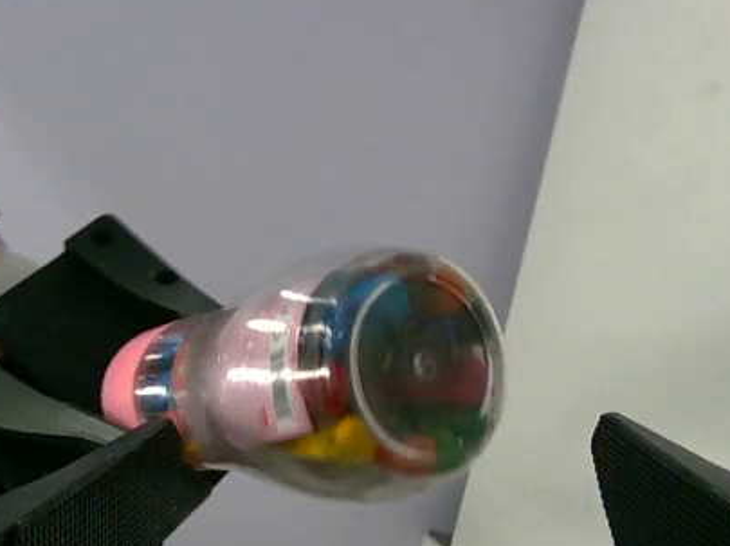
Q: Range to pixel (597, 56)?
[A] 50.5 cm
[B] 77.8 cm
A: B
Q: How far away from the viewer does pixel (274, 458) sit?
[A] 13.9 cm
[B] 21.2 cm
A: A
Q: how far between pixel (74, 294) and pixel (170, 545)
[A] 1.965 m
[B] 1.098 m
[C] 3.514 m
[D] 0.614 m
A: D
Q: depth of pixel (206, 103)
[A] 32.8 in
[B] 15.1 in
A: A
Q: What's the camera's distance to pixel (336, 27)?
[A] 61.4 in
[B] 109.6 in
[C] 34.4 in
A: C
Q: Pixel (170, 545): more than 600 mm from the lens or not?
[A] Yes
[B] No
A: A
